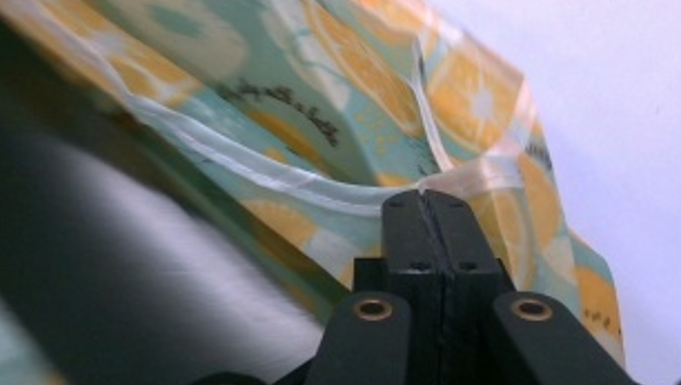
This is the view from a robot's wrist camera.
(1) What's the depth of pixel (610,81) in this frame?
1. 42.9 cm 2. 23.3 cm
Solution: 2
(2) Okay, how far behind pixel (501,319) does pixel (664,116) sit?
1. 15.6 cm 2. 40.8 cm 3. 25.2 cm
Solution: 1
(3) In this picture, how far from the camera is pixel (363,350)?
1. 6.2 cm 2. 9.8 cm
Solution: 1
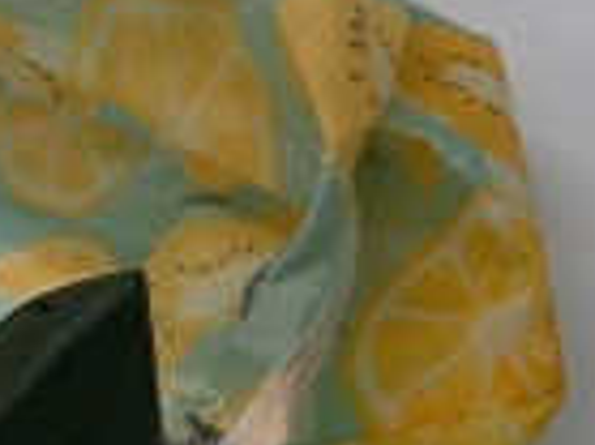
(4) What's the depth of the bag at (2,126) in this frame?
1. 7.0 cm 2. 24.8 cm 3. 46.8 cm 4. 13.1 cm
Solution: 2
(5) Okay, how far behind pixel (216,23) does pixel (550,151) sit?
1. 2.5 cm 2. 6.0 cm 3. 3.9 cm 4. 1.6 cm
Solution: 2
(6) In this picture, how far from the camera is pixel (113,246)?
1. 22.6 cm 2. 13.0 cm
Solution: 1
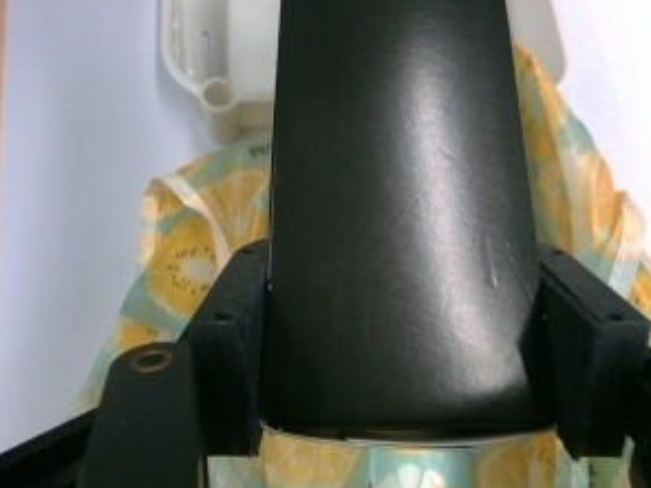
(7) What's the depth of pixel (287,305) in this frame?
1. 17.5 cm 2. 8.8 cm 3. 69.6 cm 4. 34.9 cm
Solution: 2
(8) Okay, how far behind pixel (157,391) does pixel (603,113) sit?
1. 32.9 cm 2. 22.4 cm
Solution: 2
(9) In this picture, how far from the camera is the case at (398,186)?
1. 9.2 cm 2. 16.9 cm
Solution: 1
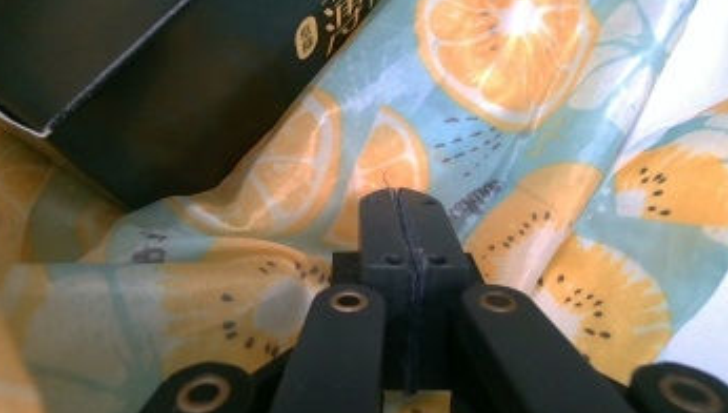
(10) What's the depth of pixel (524,304) in this frame?
1. 7.0 cm 2. 22.8 cm 3. 12.7 cm 4. 3.9 cm
Solution: 1
(11) Okay, how far behind pixel (461,355) does pixel (278,190) sit?
1. 8.1 cm 2. 4.6 cm
Solution: 2
(12) In this picture, how far from the camera is pixel (341,15)?
1. 2.3 cm 2. 4.4 cm 3. 8.2 cm 4. 15.4 cm
Solution: 4
